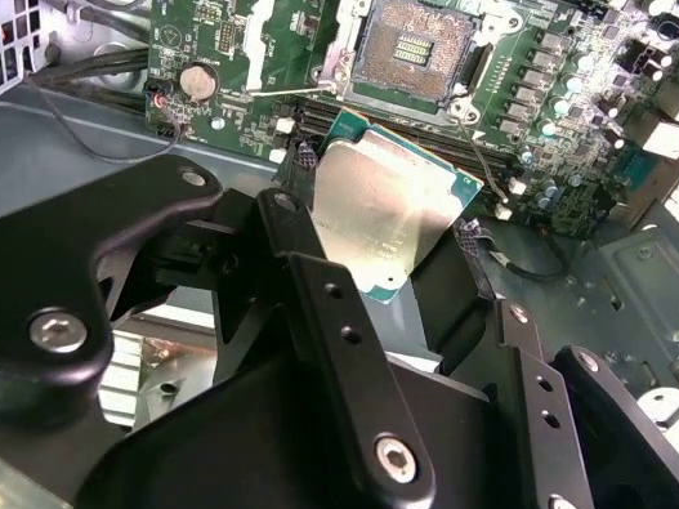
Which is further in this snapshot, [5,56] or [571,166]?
[571,166]

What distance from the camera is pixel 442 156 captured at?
316mm

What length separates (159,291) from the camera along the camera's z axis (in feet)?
0.344

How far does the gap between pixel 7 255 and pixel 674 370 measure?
10.16 inches

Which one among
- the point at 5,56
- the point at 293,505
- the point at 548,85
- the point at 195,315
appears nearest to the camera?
the point at 293,505

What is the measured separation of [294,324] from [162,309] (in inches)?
5.11

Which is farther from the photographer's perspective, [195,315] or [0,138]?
[0,138]

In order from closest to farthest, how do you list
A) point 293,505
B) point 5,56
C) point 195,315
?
point 293,505 → point 195,315 → point 5,56

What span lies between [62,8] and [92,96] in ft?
0.173

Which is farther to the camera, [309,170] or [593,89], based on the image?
[593,89]

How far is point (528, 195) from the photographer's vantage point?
33.3 cm

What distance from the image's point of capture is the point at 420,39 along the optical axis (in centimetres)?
27.3

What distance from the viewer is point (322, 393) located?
7.1 cm

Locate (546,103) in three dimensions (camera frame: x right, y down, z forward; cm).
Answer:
(12.2, -8.9, 29.6)

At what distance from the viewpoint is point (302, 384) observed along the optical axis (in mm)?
77

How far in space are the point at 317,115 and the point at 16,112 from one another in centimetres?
17.6

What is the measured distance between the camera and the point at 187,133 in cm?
31.4

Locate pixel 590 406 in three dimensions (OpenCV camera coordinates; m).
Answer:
(0.052, 0.032, 0.107)

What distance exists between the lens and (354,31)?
268mm

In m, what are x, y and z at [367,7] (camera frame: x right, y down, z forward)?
(0.015, -0.130, 0.262)

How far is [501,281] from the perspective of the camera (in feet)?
0.985

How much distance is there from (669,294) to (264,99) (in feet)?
0.794

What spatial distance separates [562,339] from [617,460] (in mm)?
183
